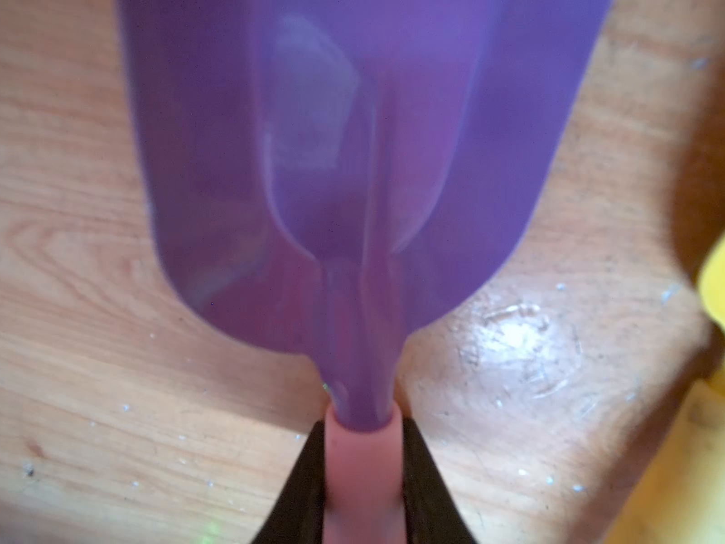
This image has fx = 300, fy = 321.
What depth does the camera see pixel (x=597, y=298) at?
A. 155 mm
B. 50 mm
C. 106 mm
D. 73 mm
D.

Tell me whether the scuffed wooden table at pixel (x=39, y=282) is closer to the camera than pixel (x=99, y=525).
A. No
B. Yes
B.

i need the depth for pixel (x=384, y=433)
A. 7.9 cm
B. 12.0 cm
A.

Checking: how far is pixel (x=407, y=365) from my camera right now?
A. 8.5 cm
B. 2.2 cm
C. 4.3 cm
A.

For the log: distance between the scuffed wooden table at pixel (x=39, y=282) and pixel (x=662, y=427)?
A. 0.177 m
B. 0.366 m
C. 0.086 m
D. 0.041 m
A.

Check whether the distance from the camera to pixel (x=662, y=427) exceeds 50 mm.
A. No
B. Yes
B.

